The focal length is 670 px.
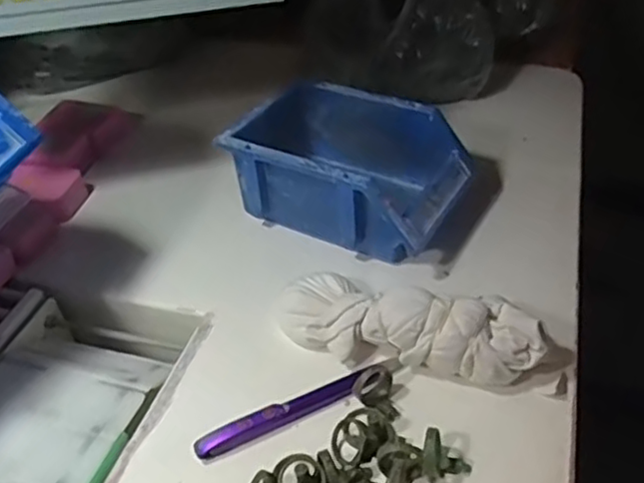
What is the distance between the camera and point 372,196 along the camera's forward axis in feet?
1.557

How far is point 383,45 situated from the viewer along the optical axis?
62.7cm

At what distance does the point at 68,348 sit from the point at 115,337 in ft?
0.110

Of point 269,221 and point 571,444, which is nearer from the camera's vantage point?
point 571,444

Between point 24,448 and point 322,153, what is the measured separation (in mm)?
358

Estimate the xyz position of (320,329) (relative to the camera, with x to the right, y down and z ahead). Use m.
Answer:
(-0.001, 0.059, 0.445)

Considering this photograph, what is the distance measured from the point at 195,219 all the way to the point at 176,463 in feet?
0.757

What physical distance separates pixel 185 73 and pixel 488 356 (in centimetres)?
52.9

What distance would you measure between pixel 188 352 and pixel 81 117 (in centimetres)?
30.2

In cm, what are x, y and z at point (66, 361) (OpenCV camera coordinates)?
(-17.6, 8.3, 46.3)

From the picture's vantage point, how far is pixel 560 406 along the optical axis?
0.412 m

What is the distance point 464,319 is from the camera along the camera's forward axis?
415mm

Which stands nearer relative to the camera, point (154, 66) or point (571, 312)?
point (571, 312)

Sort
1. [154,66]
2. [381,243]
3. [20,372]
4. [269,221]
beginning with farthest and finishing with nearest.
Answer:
1. [154,66]
2. [269,221]
3. [381,243]
4. [20,372]

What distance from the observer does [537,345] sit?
0.408 metres

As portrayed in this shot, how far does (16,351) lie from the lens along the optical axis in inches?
18.71

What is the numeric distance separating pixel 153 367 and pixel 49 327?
0.355 feet

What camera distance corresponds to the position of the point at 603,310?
3.557 feet

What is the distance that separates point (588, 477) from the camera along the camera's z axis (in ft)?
3.553

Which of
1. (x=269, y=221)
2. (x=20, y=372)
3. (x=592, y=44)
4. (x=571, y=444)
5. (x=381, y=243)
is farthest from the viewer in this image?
(x=592, y=44)

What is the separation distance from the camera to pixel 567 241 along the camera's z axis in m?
0.523

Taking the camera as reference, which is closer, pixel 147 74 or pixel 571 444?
pixel 571 444

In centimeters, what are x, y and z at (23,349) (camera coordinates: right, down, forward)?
(-21.1, 7.7, 47.7)
